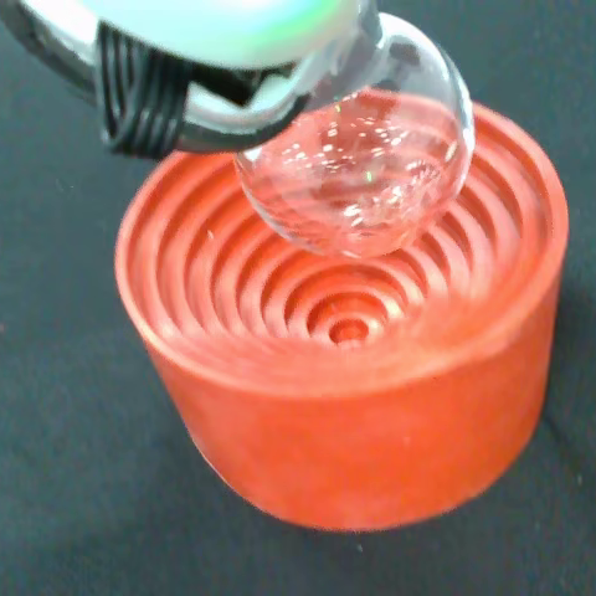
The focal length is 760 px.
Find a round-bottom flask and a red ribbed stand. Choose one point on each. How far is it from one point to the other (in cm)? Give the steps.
Round-bottom flask: at (363, 160), depth: about 14.6 cm
Red ribbed stand: at (358, 373), depth: about 13.7 cm
Offset in the image plane: about 4.0 cm
Depth offset = 14.6 - 13.7 = 0.9 cm
Straight-line distance = sqrt(offset in the image plane^2 + depth offset^2) = sqrt(4.0^2 + 0.9^2) = 4.1 cm
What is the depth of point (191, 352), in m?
0.149
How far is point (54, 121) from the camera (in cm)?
30.5
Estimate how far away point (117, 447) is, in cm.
19.2
